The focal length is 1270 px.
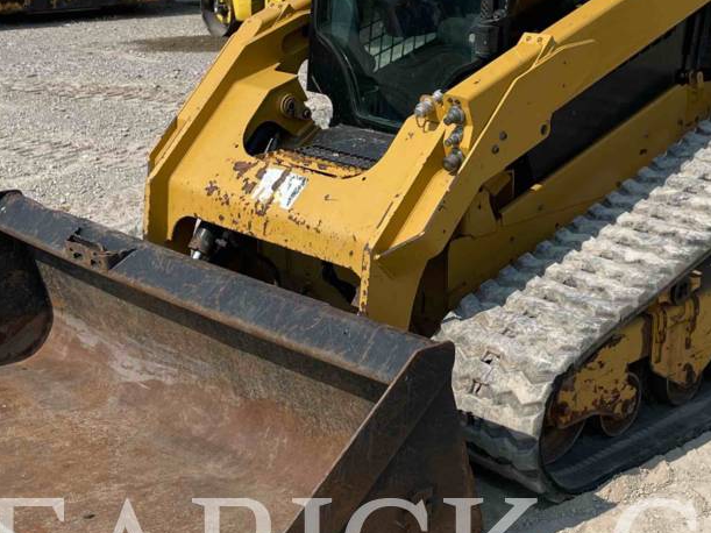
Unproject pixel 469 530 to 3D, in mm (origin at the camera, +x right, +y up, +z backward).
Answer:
(294, -675, -3266)

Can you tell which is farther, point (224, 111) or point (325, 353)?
point (224, 111)

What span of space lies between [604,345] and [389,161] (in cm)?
82

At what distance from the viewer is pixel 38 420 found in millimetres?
3995

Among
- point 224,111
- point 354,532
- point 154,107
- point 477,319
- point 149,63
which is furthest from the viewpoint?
point 149,63

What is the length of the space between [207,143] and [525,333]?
150cm

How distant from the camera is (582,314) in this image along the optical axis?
349 centimetres

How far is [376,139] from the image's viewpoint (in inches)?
168

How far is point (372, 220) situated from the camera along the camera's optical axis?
3635 mm

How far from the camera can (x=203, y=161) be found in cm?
439

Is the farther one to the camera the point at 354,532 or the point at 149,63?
the point at 149,63

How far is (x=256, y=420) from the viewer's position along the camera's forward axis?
3730 mm

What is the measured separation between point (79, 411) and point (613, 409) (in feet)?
5.46

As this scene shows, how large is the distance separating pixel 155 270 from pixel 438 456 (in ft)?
3.74

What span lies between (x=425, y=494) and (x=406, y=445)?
169 mm

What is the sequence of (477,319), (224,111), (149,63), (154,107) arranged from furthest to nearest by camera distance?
1. (149,63)
2. (154,107)
3. (224,111)
4. (477,319)

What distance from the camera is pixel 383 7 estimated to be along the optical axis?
430cm

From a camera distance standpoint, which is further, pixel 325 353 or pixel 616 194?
pixel 616 194

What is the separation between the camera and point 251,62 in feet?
15.1

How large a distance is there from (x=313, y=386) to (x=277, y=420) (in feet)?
0.72

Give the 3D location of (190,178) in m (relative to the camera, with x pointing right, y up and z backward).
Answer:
(-0.56, 0.30, -4.35)

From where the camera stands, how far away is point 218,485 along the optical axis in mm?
3582

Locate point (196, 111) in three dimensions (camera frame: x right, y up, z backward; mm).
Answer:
(-564, 552, -4507)
